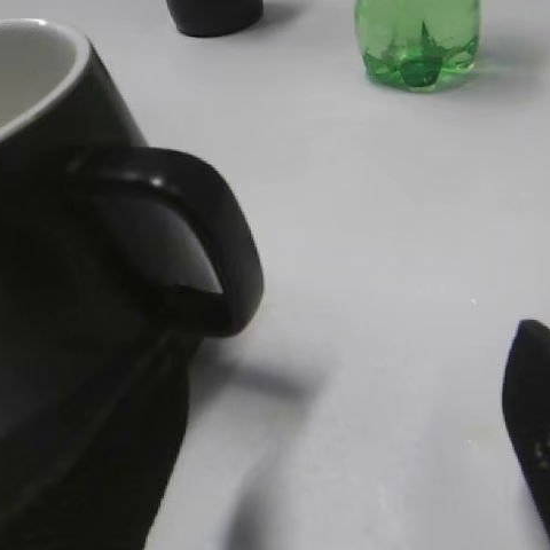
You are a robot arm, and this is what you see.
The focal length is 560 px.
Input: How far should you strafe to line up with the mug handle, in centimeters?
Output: 3.4 cm to the left.
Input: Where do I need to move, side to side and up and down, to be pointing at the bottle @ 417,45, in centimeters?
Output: 3.6 cm to the right and 5.3 cm up.
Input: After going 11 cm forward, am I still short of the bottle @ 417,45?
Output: Yes.
